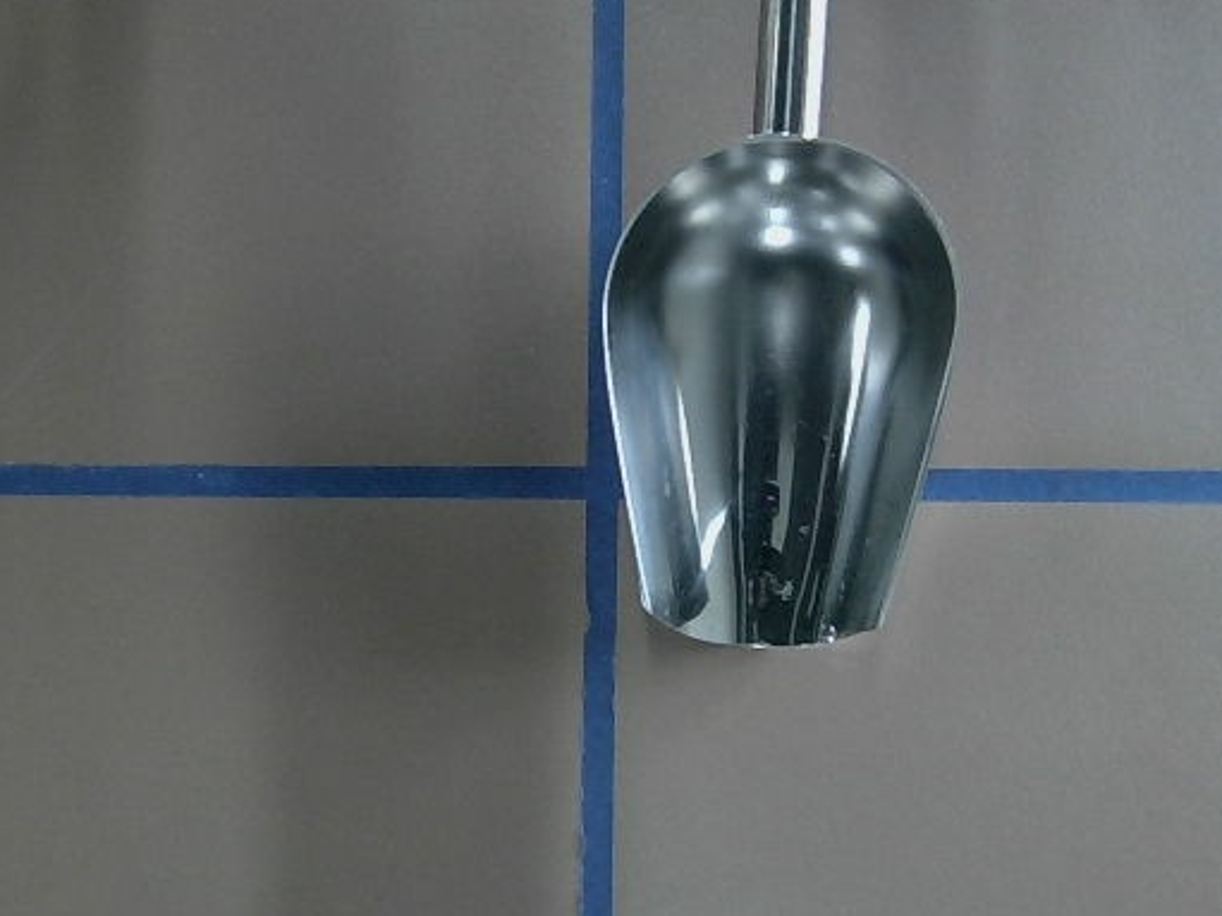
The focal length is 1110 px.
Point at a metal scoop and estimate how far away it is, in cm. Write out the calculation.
Location: (780, 285)
Opposite edges: (615, 257), (948, 257)
Size in pixels = 948 − 615 = 333 px
Physical size ≈ 9.0 cm
Distance = focal length × physical size ÷ size in pixels = 1110 × 9.0 ÷ 333 = 30.0 cm
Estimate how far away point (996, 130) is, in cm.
34.4
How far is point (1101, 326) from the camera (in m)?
0.340
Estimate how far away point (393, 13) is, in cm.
35.3
